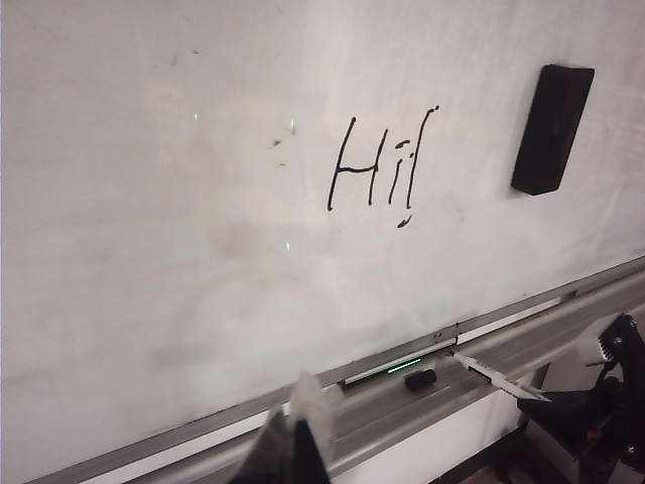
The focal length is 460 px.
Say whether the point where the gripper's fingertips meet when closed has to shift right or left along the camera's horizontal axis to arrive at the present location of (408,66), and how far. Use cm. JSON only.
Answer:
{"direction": "right", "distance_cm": 6.7}

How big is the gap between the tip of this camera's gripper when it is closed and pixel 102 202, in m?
0.214

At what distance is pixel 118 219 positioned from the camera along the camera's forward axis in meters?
0.270

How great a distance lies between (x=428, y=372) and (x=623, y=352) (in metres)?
0.196

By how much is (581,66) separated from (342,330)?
36.5 centimetres

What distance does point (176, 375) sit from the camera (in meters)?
0.345

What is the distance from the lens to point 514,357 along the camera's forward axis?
1.863 feet

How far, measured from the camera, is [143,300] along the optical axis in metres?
0.302

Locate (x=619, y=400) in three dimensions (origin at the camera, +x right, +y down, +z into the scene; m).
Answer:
(0.248, 0.135, 0.394)

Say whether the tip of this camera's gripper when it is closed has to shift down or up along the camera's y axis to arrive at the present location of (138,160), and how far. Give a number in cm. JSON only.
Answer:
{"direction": "up", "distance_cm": 8.5}

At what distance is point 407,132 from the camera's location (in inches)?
14.71

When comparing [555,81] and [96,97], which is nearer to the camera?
[96,97]

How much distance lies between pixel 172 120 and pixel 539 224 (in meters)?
0.467

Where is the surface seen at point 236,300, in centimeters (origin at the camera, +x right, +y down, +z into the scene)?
(-7.2, 4.4, 34.7)

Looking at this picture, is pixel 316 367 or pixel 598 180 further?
pixel 598 180

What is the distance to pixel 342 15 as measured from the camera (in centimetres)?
29.6

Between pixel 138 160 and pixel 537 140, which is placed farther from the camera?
pixel 537 140

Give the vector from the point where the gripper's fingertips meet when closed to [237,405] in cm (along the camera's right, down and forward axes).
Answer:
(-7.2, 10.3, 30.2)

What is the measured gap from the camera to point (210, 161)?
287 millimetres

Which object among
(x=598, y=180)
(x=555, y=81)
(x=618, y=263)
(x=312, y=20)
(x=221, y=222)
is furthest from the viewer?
(x=618, y=263)

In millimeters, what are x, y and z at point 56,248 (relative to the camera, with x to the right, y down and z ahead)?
(-154, 3, 258)

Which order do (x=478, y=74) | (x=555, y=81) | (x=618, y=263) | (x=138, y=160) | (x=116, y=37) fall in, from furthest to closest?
(x=618, y=263)
(x=555, y=81)
(x=478, y=74)
(x=138, y=160)
(x=116, y=37)

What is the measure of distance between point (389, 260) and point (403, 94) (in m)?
0.152

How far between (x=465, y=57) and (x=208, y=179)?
0.233 meters

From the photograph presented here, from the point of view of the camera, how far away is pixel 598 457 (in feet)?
1.258

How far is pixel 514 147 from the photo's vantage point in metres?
0.468

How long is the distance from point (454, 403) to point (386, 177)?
0.260 m
